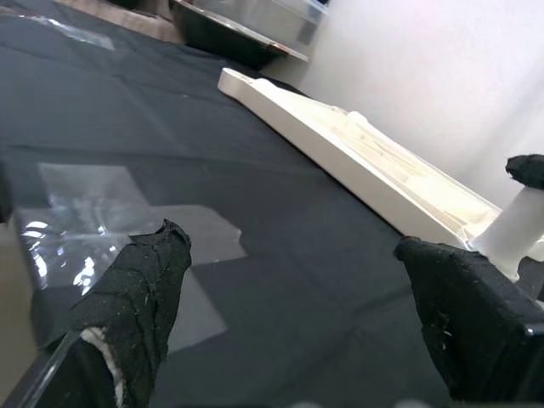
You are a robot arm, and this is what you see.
Query: What depth does the camera see the surface at 261,188 at? A rough figure will do. Tell me briefly.
Result: It's 30 centimetres away.
Query: What is the depth value of the surface at 182,147? A rough figure will do. Tell me briefly.
Result: Maybe 29 centimetres.
Query: Report the depth value at the surface at 423,87. A rough figure will do. Tell me briefly.
Result: It's 76 centimetres away.
Query: For this image, determine the depth of the surface at 259,320. A rough figure will do. Tell me briefly.
Result: Depth: 16 centimetres.
